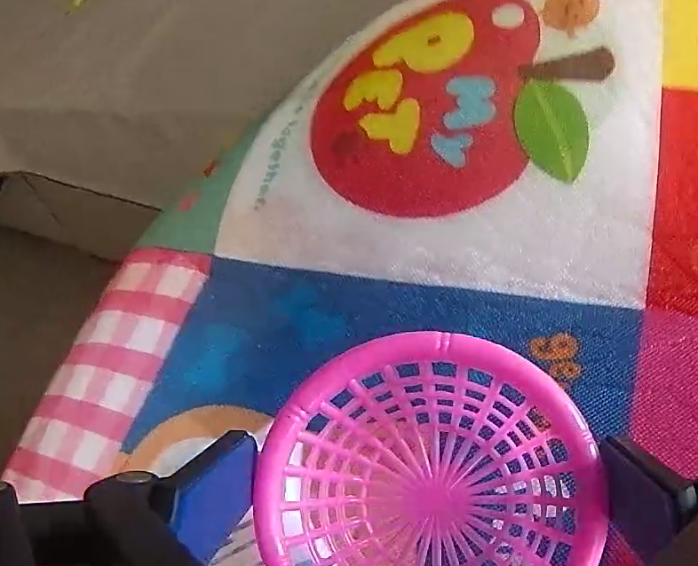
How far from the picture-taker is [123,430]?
278 mm

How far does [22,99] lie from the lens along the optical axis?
0.838m

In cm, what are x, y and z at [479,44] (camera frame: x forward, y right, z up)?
(29.5, 6.0, 11.3)

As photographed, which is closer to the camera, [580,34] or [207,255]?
[580,34]

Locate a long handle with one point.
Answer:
(416, 537)

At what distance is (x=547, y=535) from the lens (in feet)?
0.405

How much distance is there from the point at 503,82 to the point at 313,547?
0.728ft

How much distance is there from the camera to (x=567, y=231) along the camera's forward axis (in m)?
0.264

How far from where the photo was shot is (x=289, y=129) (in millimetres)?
333

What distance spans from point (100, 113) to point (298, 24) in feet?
0.849

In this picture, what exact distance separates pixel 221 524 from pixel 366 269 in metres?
0.189

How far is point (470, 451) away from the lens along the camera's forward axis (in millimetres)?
134

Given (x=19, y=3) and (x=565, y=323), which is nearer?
(x=565, y=323)

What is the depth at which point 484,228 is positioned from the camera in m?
0.278

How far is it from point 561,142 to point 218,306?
0.172 meters

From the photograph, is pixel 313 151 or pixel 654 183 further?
pixel 313 151

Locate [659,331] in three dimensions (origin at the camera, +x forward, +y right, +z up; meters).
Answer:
(0.241, 0.122, -0.019)

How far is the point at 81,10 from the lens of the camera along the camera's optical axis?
3.171 ft
